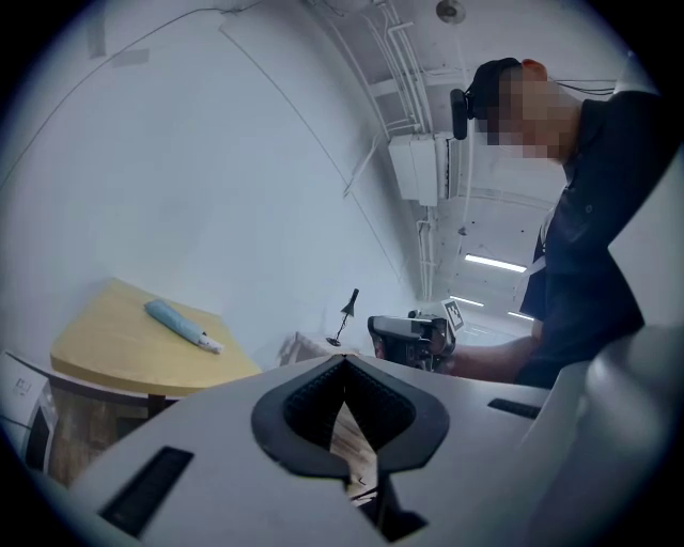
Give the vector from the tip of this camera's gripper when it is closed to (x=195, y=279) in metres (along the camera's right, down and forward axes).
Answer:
(-0.772, -0.019, 0.553)

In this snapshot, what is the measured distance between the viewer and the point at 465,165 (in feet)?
5.451

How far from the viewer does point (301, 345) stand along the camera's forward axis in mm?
1180

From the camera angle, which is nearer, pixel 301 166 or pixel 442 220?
pixel 301 166

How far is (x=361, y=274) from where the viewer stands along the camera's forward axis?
6.724ft

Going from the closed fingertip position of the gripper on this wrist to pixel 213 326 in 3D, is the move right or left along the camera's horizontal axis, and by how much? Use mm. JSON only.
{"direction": "left", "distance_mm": 635}

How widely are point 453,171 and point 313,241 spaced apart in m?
1.797

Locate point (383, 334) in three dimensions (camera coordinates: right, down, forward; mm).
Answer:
(58, 90, 222)

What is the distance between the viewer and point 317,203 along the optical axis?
48.30 inches

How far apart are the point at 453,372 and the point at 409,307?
5.651 m

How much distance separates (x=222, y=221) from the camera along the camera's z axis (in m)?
0.725

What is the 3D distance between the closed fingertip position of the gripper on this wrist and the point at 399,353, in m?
0.166

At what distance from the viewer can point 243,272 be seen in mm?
882

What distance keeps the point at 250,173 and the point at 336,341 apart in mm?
1383

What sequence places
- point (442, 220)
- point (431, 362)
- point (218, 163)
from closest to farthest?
point (431, 362) → point (218, 163) → point (442, 220)

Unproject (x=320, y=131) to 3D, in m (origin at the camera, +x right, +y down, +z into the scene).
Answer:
(-0.181, -1.117, 1.032)

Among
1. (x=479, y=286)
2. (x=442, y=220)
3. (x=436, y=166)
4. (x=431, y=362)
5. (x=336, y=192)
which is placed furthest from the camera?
(x=479, y=286)

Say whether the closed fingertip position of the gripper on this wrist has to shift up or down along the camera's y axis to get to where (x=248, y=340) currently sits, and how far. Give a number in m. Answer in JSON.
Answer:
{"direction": "down", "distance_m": 0.414}

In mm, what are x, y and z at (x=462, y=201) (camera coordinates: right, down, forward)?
(2281, -1369, 2529)

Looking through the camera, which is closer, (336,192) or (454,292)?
(336,192)

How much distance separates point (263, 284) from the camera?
100.6 centimetres

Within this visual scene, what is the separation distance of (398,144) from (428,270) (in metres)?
3.222

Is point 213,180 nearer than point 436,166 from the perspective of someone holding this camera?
Yes

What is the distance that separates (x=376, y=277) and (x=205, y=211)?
87.18 inches

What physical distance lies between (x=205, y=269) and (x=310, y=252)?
0.757 m

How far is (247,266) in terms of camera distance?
897mm

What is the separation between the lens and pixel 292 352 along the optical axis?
3.959ft
